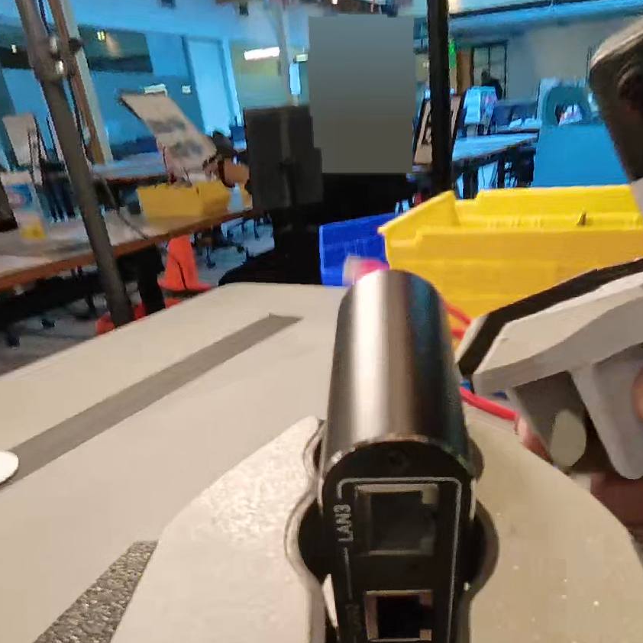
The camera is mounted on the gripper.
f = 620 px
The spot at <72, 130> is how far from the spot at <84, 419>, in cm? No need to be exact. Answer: approx. 38 cm
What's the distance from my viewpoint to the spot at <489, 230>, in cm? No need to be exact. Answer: approx. 48 cm
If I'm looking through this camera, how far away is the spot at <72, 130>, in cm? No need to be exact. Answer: approx. 75 cm
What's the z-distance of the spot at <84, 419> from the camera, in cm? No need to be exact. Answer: approx. 48 cm
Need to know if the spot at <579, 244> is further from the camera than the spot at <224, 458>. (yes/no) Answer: yes
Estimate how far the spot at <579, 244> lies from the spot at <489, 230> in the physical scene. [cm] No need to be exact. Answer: approx. 7 cm
